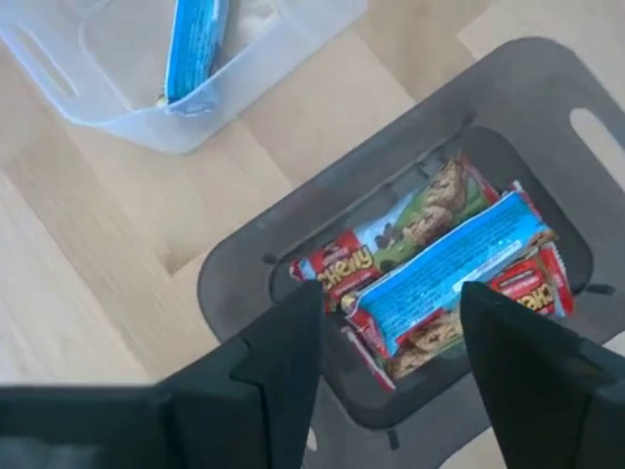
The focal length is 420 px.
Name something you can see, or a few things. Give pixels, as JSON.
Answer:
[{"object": "blue-wrapped bar", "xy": [457, 272]}]

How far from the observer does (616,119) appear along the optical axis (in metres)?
0.174

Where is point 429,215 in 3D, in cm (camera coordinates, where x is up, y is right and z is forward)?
(1.1, 6.6, 23.2)

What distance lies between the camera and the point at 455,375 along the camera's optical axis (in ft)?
0.800

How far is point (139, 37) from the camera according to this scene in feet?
0.951

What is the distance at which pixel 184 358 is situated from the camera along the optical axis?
0.267 meters

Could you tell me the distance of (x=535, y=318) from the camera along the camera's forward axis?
7.8 centimetres

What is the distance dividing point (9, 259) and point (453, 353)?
28.7cm

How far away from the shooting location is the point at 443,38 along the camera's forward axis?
0.268 m

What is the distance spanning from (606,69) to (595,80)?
11.5 cm

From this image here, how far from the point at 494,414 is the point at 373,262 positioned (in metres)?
0.153

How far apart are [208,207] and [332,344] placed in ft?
0.380

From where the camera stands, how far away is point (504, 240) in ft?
0.728

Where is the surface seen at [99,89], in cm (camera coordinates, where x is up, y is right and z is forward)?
(9.7, -14.2, 29.1)

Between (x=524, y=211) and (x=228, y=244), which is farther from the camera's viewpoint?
(x=524, y=211)

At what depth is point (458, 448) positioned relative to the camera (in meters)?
0.189

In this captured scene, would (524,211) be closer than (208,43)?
Yes

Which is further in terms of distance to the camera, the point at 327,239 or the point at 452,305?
the point at 327,239
